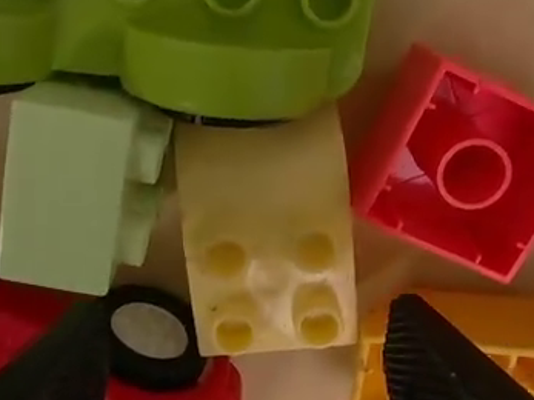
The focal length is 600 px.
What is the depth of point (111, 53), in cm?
10.9
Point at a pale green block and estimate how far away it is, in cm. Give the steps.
Position in the image: (60, 186)
Endpoints: (60, 290), (97, 88)
Apparent size = sqrt((97 - 60)^2 + (290 - 88)^2) = 205 px
Real size: about 3.7 cm
Distance from the camera = focal length * real size / apparent size = 600 * 3.7 / 205 = 10.8 cm
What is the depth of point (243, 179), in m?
0.12
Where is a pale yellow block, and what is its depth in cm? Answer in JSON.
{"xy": [271, 239], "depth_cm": 11.8}
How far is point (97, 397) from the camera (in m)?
0.09
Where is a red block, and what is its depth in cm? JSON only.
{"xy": [477, 171], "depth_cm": 11.6}
